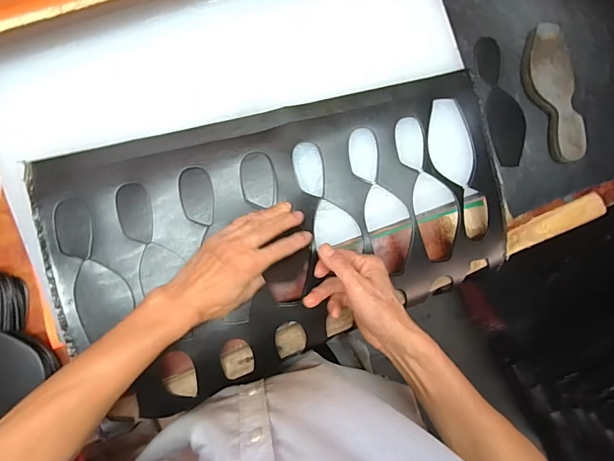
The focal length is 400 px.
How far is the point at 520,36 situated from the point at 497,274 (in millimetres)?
831

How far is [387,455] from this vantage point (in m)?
0.31

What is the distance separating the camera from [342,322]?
0.53 metres

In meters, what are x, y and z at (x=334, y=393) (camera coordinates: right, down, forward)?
(0.027, 0.159, 0.385)

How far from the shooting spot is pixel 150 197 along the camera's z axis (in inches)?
18.82

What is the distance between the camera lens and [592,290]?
1.23 metres

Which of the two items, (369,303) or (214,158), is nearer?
(369,303)

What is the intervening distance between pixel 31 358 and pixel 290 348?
305 millimetres

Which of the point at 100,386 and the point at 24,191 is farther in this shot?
the point at 24,191

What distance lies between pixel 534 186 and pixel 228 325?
1.609 feet

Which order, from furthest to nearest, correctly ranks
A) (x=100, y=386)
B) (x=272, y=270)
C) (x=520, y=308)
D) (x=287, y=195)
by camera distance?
(x=520, y=308) → (x=287, y=195) → (x=272, y=270) → (x=100, y=386)

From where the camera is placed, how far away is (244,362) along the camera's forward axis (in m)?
0.52

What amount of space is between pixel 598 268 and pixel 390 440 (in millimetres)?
1216

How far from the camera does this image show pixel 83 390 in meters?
0.35

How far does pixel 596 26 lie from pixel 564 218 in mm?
316

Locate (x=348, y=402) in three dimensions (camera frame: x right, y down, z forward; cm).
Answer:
(3.9, 16.1, 37.1)

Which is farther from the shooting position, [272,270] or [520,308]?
[520,308]

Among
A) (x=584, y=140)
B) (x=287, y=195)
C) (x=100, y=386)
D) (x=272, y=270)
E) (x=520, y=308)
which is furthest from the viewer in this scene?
(x=520, y=308)

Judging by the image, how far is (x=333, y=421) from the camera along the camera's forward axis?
34.5 centimetres

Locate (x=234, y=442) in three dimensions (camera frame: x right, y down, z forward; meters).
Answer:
(-0.063, 0.185, 0.345)

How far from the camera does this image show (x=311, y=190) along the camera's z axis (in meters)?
0.50

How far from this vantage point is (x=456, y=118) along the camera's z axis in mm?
533

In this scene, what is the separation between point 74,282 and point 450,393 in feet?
1.45
